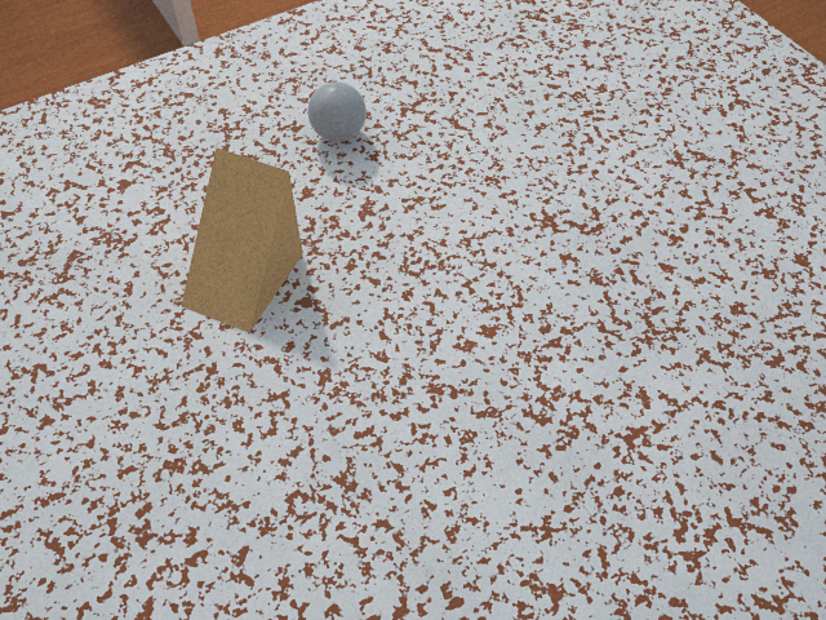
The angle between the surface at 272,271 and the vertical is 0 degrees.
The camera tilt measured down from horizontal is 54 degrees.
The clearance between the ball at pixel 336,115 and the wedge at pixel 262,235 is 9.2 cm.
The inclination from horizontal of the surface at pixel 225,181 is 48 degrees.
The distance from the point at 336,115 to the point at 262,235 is 12.8 cm.
